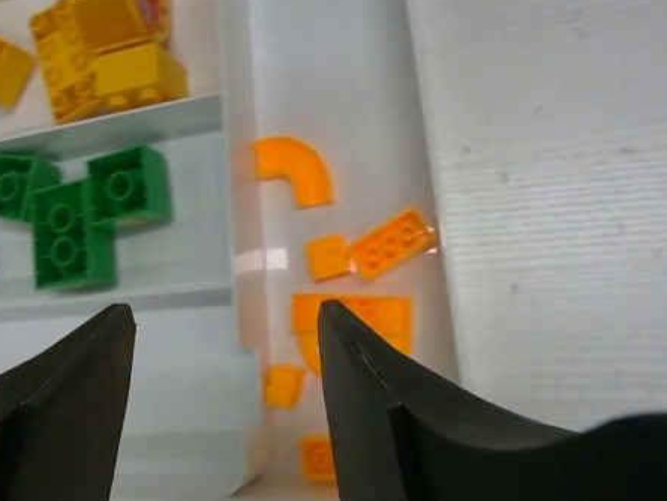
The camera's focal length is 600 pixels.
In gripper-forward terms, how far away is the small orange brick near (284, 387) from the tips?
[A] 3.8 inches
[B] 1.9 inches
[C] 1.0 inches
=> C
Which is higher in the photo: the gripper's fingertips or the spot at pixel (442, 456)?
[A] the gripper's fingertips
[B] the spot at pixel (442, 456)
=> A
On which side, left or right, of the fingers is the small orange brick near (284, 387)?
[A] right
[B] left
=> A
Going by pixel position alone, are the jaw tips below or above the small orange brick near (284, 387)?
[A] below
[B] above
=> B
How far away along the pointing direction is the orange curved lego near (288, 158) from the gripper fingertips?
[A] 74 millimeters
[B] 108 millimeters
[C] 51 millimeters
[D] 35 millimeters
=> B
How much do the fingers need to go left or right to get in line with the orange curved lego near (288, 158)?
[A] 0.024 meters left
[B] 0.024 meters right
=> B
